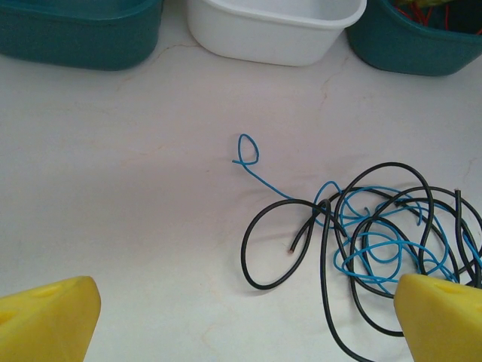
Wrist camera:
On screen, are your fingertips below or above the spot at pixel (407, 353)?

In the image, the fingertips are above the spot at pixel (407, 353).

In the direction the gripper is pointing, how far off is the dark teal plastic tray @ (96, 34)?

The gripper's remaining advance to be level with the dark teal plastic tray @ (96, 34) is 15.8 centimeters.

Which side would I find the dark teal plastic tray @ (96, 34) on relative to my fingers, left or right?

For alignment with the dark teal plastic tray @ (96, 34), the direction of travel is left.

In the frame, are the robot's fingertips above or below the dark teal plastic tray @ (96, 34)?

The robot's fingertips appear below the dark teal plastic tray @ (96, 34) in the frame.

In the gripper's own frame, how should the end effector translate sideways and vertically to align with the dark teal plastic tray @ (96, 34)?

The sideways and vertical offset from the gripper's axis to the dark teal plastic tray @ (96, 34) is 10.4 centimeters to the left and 7.5 centimeters up.

